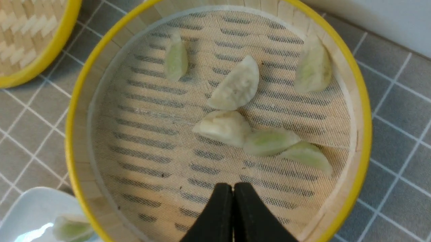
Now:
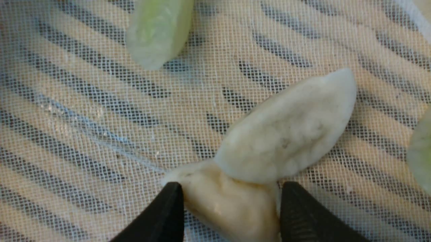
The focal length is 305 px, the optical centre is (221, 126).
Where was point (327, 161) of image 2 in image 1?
[260, 96]
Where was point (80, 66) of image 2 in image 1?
[149, 91]
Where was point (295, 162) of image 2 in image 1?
[244, 99]
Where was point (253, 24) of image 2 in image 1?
[213, 51]
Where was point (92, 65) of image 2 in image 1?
[153, 89]
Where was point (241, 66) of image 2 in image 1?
[213, 69]
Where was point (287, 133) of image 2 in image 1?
[234, 87]
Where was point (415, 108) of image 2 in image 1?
[294, 61]
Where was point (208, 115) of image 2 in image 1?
[205, 94]
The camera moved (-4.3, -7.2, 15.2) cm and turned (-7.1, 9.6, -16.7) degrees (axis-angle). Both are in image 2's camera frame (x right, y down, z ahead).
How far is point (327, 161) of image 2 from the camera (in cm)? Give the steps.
In image 1: (260, 96)
Lens distortion: small
Corrected for the turn = (260, 96) rotated by (7.1, -9.6, 16.7) degrees = (222, 63)
Disparity in x = 222 - 327 = -105 px
Pixels from centre = 222 - 221 = 1 px
Depth = (focal length × move right - pixels from centre × move ahead) / disparity = (305 × (-4.3) - 1 × 15.2) / (-105) = (-1311.5 - 15.2) / (-105) = -1326.7 / (-105) = 12.6 cm
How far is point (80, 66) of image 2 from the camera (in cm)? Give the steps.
In image 1: (149, 91)
Lens distortion: small
Corrected for the turn = (149, 91) rotated by (7.1, -9.6, 16.7) degrees = (110, 21)
Disparity in y = 21 - 66 = -45 px
Pixels from centre = 21 - 126 = -105 px
Depth = (focal length × move down - pixels from centre × move ahead) / disparity = (305 × (-7.2) - (-105) × 15.2) / (-45) = (-2196 - (-1596)) / (-45) = -600 / (-45) = 13.3 cm
